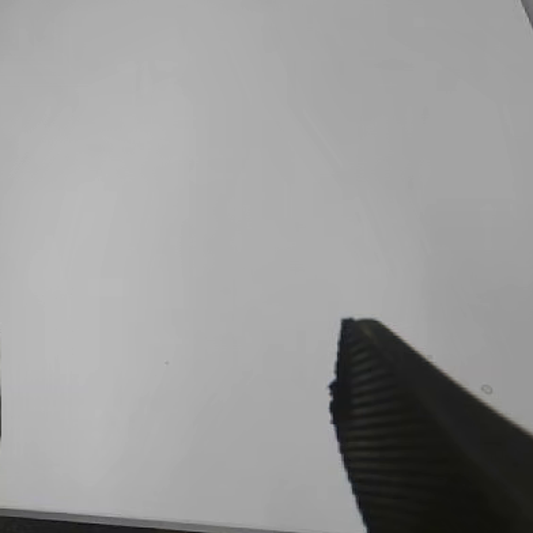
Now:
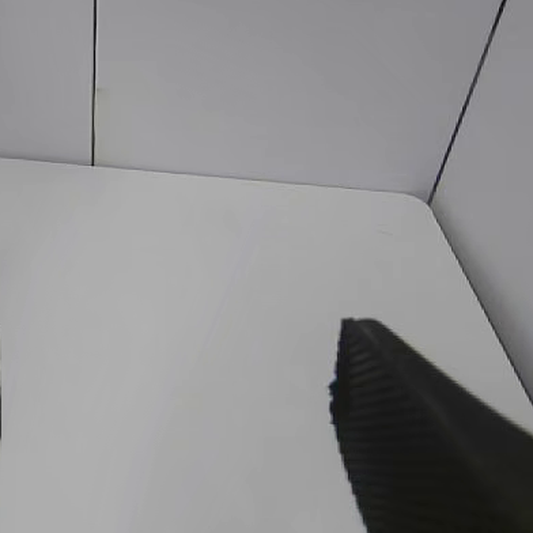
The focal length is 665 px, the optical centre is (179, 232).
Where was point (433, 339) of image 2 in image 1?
[485, 89]
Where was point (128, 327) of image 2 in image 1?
[151, 68]
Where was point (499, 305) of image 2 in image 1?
out of view
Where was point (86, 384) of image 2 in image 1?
[106, 124]
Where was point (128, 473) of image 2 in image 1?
[150, 211]
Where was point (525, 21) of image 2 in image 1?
out of view
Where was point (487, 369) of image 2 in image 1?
out of view
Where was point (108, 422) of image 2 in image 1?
[129, 162]
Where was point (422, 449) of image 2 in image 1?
on the gripper
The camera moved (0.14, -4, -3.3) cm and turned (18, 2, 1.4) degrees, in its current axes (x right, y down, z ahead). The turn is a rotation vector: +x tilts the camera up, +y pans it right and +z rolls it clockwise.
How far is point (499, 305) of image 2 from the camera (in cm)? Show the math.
Same point in image 1: out of view, so can't triangulate
Depth: about 63.5 cm
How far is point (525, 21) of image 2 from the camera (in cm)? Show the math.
Same point in image 1: out of view, so can't triangulate
Depth: about 62.9 cm
